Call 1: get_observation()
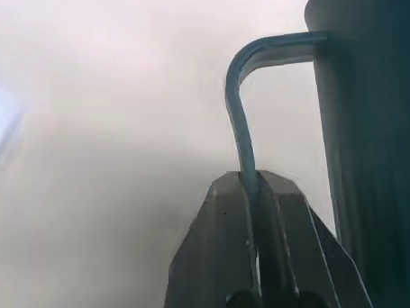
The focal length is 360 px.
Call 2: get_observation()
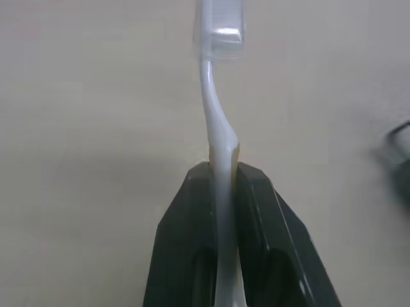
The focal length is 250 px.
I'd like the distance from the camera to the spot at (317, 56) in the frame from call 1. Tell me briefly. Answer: The spot at (317, 56) in the frame from call 1 sits about 0.098 meters away.
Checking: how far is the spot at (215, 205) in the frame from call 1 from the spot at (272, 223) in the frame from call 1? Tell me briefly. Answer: Straight line: 0.012 meters.
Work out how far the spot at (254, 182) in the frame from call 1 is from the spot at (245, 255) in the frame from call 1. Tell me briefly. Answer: That's roughly 0.026 meters.
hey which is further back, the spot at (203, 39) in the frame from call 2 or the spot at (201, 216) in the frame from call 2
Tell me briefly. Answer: The spot at (203, 39) in the frame from call 2, by depth.
